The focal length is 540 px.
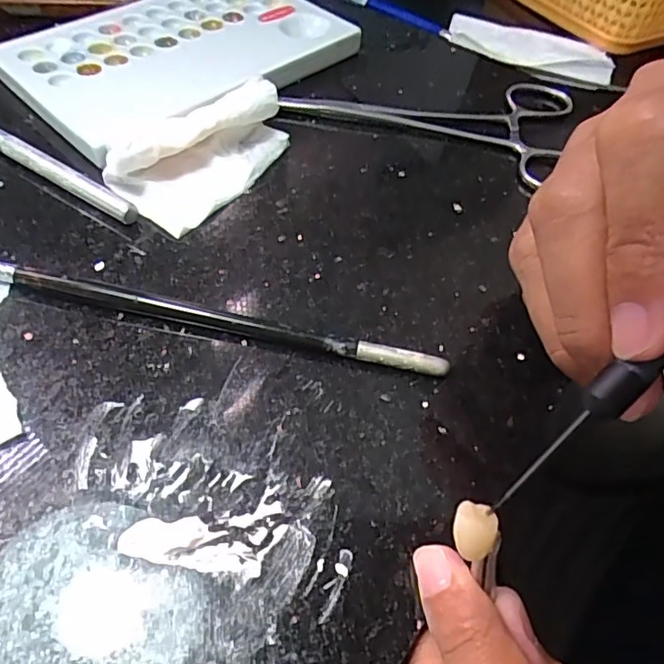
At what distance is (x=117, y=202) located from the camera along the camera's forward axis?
0.637 feet

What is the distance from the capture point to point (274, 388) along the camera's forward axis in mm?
161

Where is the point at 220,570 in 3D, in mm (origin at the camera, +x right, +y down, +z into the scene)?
(-27, 59, 129)

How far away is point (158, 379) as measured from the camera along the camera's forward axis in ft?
0.522

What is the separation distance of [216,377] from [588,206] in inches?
4.21

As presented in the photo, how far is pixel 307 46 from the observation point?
10.46 inches

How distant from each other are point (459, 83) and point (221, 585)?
0.332 m

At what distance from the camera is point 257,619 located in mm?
123

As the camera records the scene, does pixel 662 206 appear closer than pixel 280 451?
Yes

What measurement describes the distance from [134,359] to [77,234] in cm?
6.1

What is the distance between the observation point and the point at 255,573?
0.424 ft

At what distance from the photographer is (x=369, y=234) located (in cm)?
20.7

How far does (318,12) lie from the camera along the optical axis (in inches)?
11.35

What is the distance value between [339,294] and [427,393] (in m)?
0.046

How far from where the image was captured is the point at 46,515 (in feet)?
0.431

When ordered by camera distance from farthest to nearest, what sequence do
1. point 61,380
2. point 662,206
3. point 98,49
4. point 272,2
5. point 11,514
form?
1. point 272,2
2. point 98,49
3. point 61,380
4. point 11,514
5. point 662,206

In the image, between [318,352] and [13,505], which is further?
[318,352]

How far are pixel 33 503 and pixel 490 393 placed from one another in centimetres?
13.3

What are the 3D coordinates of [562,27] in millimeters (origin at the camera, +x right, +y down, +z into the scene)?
(149, -197, 372)

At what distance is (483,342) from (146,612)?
0.126 m

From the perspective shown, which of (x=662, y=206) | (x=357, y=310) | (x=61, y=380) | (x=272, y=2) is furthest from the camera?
(x=272, y=2)

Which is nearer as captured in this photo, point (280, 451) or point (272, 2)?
point (280, 451)

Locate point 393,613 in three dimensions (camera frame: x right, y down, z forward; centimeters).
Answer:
(1.5, 6.7, 12.7)
